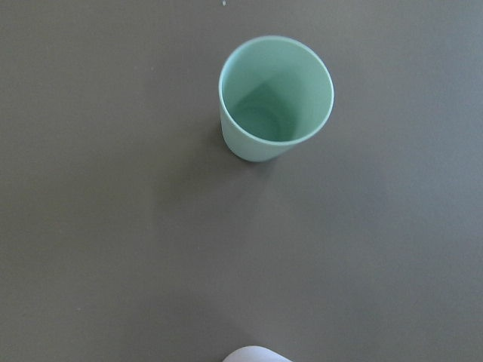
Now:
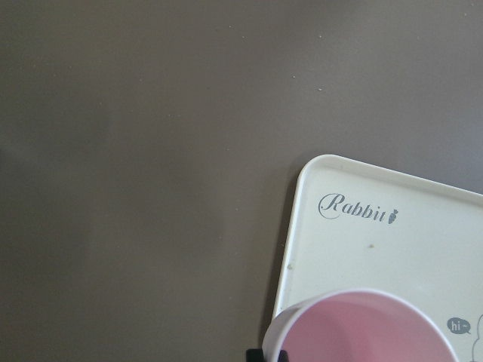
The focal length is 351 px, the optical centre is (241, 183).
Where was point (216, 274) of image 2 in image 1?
out of view
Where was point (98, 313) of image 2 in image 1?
[415, 250]
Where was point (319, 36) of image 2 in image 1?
out of view
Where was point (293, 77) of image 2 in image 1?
out of view
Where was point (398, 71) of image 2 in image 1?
out of view
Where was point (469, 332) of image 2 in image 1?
out of view
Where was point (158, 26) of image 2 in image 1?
out of view
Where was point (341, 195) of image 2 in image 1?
out of view
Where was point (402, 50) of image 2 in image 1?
out of view
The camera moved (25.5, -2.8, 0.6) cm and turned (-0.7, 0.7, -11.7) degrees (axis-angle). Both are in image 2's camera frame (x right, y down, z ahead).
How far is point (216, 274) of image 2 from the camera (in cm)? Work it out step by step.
Same point in image 1: out of view, so can't triangulate
Depth ≈ 32.4 cm
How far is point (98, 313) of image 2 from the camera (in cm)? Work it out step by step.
Same point in image 1: (415, 250)
Lens distortion: small
Without the rotation = (415, 250) rotated by (0.7, -0.7, 11.7) degrees = (393, 278)
Parallax in x = 393 - 98 = 295 px
Pixels from centre = 393 - 241 = 152 px
Depth = (focal length × move right - pixels from centre × move ahead) / parallax = (351 × 25.5 - 152 × 0.6) / 295 = (8950.5 - 91.2) / 295 = 8859.3 / 295 = 30.0 cm
